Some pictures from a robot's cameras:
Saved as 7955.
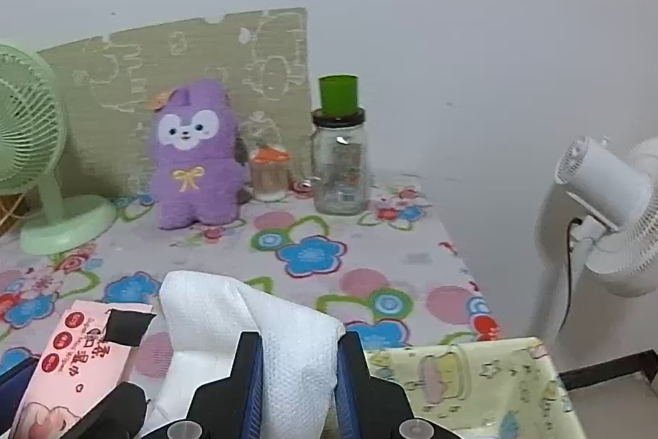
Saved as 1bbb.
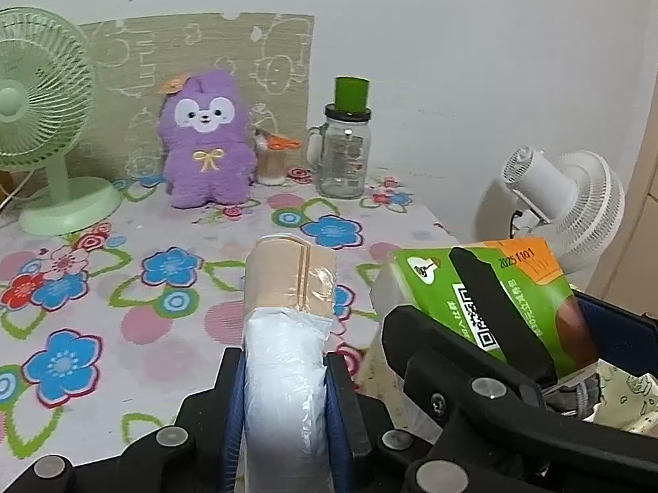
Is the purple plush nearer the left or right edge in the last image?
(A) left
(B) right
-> (A) left
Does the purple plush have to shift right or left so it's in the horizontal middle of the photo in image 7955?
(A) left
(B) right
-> (B) right
